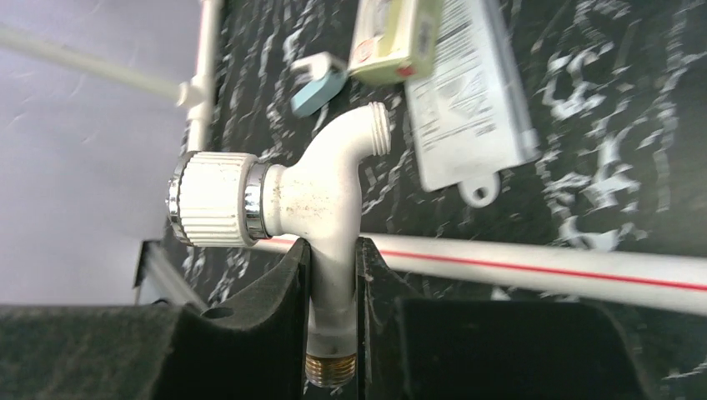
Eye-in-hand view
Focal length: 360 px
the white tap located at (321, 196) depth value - 12.6 cm.
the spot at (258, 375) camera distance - 6.4 cm.
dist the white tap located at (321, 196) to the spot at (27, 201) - 64.3 cm.
